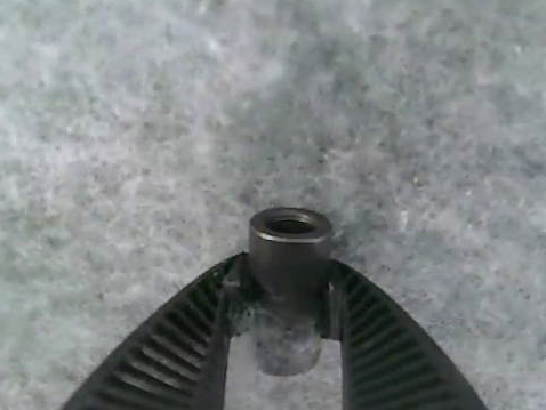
Q1. What is the distance between the camera and pixel x=241, y=350? Round it. Write numbers in words.
A1. fourteen centimetres

Q2. Find the distance between pixel x=527, y=88 and the camera. Round it. Write numbers in words.
A2. eleven centimetres

Q3. Who is nearer to the camera, pixel x=14, y=376 or the dark sleeve at x=290, y=242?
A3. the dark sleeve at x=290, y=242

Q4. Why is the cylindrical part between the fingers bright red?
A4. It isn't red, it's dark grey.

Q5. Between pixel x=14, y=376 and pixel x=488, y=290, what's the distance? Round it. Write numbers in words.
A5. twelve centimetres

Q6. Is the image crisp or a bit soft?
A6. A bit soft and grainy.

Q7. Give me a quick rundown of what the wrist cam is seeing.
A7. Two dark ribbed gripper fingers come in from the bottom edge with a dark grey metallic cylinder between them. The cylinder has an opening in its top end. Behind it is a mottled grey surface with nothing else on it.

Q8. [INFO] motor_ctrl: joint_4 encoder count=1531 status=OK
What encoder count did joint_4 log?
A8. 1531 counts

